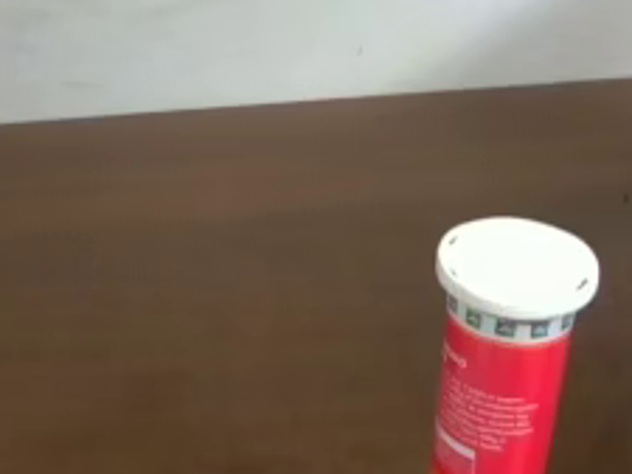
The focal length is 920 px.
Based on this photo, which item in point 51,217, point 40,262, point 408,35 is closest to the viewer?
point 40,262

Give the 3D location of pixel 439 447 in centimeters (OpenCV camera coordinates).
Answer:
(3.0, 5.2, 23.4)

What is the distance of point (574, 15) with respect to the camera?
25.11 inches

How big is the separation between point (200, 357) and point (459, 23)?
337mm

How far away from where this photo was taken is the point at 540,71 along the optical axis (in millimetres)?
655

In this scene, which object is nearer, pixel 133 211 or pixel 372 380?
pixel 372 380

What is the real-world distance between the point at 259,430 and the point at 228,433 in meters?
0.012

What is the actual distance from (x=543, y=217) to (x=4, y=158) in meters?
0.321

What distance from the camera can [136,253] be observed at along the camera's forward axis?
0.463m

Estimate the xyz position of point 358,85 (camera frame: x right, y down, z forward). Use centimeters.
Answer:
(2.7, -10.4, 63.5)

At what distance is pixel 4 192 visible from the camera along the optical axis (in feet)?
1.698

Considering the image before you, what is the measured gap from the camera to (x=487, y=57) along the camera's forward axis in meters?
0.642

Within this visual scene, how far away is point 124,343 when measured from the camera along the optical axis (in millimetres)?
400

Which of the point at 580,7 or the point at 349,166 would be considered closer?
the point at 349,166

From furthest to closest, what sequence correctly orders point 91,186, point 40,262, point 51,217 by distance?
point 91,186 > point 51,217 > point 40,262

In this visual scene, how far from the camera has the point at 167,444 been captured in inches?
13.66

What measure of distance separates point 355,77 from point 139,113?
15.0 centimetres

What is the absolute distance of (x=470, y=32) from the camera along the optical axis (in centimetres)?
63.1

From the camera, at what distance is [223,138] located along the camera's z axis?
1.900ft

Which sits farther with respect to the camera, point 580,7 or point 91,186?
point 580,7

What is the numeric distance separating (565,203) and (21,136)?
0.338 metres

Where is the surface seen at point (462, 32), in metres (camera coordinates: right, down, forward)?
(0.096, -0.138, 0.630)

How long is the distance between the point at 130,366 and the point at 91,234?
0.379ft
